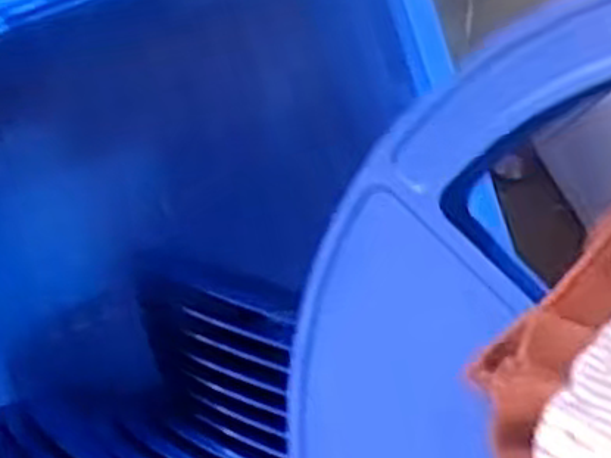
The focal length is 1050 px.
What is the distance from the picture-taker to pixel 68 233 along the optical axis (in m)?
1.113

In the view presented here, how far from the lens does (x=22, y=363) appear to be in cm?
110.1

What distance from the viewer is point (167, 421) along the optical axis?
951mm

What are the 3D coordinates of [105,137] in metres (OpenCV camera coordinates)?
(-0.215, -0.098, 1.109)

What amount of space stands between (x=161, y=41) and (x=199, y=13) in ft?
0.167

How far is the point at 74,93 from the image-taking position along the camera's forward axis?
42.85 inches

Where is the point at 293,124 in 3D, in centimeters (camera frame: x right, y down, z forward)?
(-1.5, -11.4, 116.2)

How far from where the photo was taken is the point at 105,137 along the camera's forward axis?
43.66 inches

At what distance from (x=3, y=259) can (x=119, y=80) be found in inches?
9.02

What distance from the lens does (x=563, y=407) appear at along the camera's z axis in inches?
12.58

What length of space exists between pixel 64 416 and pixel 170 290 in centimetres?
17.2

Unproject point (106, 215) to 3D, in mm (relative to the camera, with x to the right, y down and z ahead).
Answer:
(-215, -15, 1119)

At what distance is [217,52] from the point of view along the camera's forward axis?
113.2cm

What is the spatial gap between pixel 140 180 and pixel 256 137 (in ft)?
0.449

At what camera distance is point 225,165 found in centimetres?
114.9

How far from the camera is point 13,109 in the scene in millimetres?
1076
